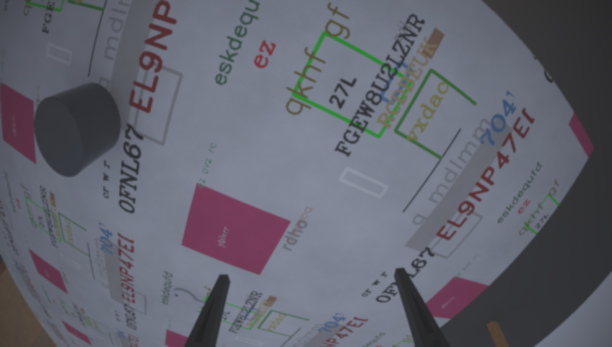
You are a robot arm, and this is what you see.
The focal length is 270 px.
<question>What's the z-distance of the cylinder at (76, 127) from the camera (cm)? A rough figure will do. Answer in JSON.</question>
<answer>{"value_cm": 10}</answer>
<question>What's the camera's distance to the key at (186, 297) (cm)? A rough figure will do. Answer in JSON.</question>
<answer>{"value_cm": 21}</answer>
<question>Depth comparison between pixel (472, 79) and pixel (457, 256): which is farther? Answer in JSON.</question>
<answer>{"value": "pixel (457, 256)"}</answer>
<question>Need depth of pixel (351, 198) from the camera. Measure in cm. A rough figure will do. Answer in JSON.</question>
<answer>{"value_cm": 17}</answer>
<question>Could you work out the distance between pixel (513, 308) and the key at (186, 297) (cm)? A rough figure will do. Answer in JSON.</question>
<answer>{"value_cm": 241}</answer>
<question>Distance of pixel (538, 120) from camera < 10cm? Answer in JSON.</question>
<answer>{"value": false}</answer>
